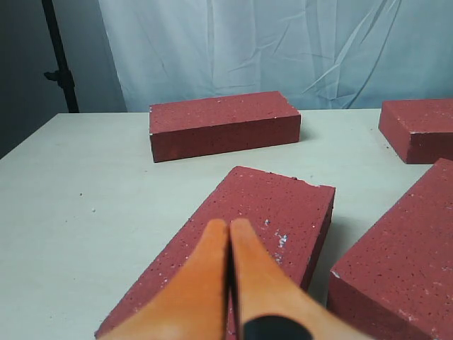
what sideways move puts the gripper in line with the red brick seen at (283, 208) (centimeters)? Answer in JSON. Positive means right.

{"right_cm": 5.7}

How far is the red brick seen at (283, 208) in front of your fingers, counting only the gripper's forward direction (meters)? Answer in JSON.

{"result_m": 0.211}

